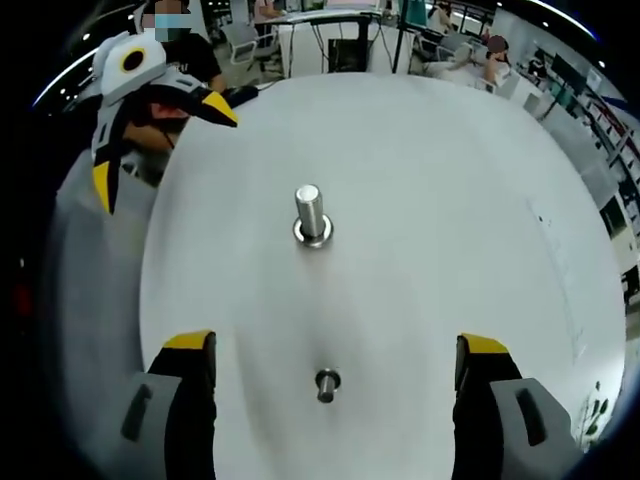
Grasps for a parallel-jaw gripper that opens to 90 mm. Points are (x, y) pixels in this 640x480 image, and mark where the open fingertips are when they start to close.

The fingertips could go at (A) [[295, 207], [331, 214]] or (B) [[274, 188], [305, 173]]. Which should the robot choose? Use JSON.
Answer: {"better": "A", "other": "misses"}

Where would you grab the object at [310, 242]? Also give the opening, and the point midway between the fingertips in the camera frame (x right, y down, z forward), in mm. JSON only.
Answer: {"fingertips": [[291, 218], [330, 207]], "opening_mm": 33, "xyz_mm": [-14, -26, 173]}

